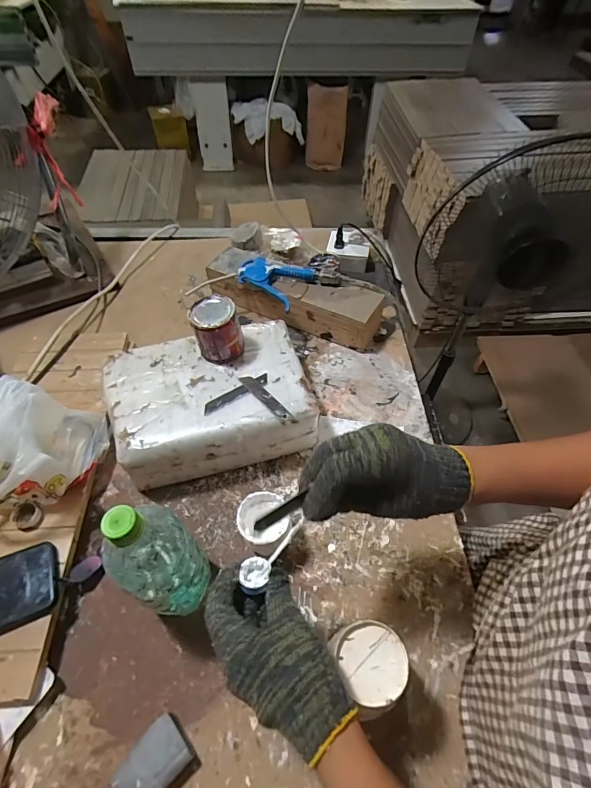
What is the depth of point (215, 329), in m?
0.548
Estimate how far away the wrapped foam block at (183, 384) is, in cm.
60.7
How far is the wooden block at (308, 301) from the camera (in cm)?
76.1
